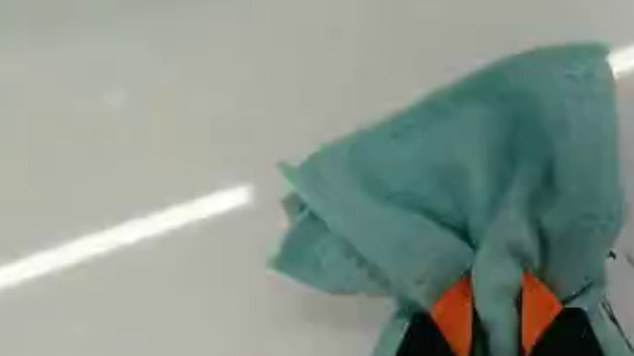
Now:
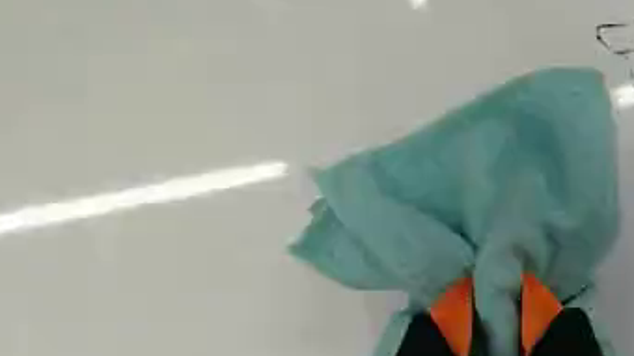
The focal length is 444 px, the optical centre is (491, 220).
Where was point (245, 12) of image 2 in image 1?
[14, 209]
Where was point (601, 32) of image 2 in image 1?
hidden
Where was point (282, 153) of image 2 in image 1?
out of view
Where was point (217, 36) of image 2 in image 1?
out of view
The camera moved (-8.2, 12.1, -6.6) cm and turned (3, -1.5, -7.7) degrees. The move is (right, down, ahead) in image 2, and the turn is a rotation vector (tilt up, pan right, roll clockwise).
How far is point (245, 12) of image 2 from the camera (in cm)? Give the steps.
Match in image 1: (14, 209)
Lens distortion: too large to triangulate
Estimated depth ≈ 31.7 cm
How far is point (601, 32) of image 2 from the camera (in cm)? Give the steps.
Match in image 1: hidden, so can't triangulate
Estimated depth ≈ 28.9 cm
